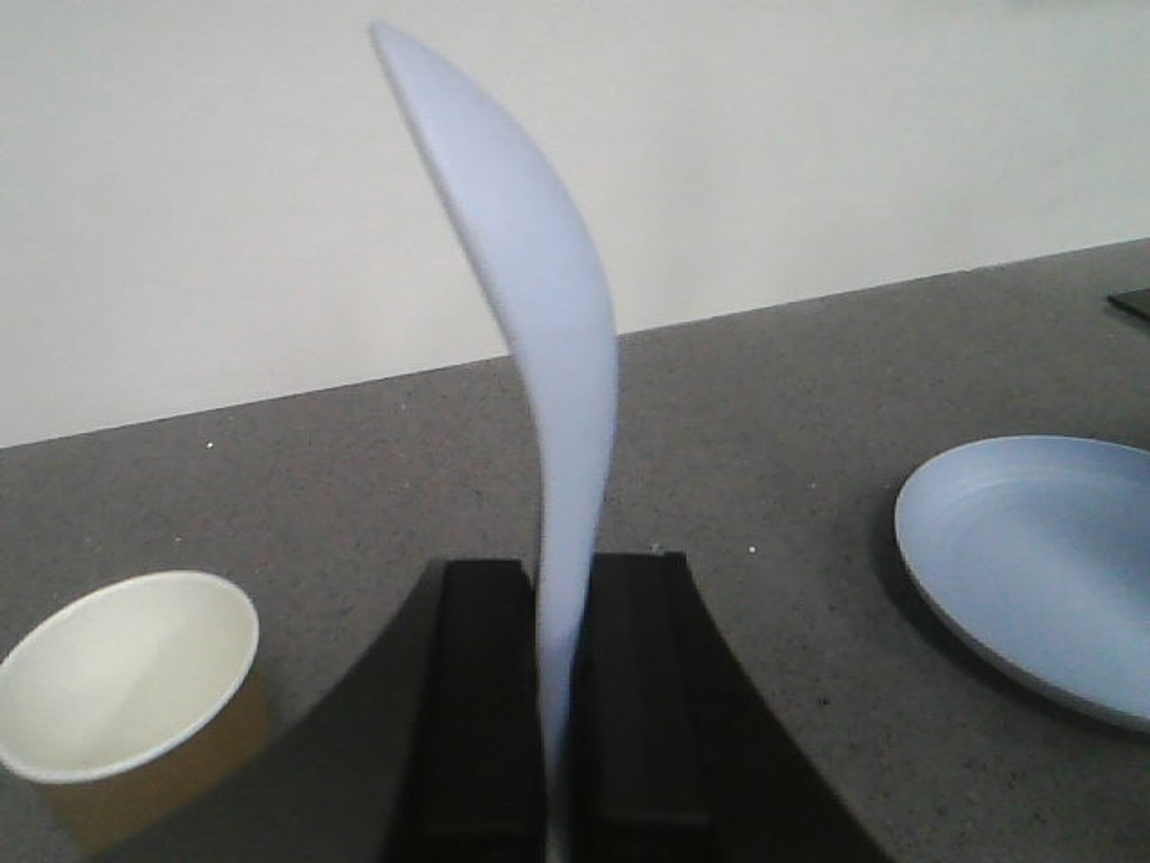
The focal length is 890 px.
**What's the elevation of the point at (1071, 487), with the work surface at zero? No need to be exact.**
18 millimeters.

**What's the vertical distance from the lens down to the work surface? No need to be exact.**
363 millimeters.

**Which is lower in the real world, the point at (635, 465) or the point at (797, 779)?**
The point at (635, 465).

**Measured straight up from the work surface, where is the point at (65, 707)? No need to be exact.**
111 millimeters.

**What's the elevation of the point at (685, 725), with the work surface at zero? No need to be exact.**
293 millimeters.

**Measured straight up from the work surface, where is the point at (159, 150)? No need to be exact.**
204 millimeters.

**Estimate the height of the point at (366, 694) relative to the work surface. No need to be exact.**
296 millimeters.

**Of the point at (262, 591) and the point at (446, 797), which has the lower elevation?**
The point at (262, 591).

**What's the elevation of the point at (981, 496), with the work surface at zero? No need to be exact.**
17 millimeters.

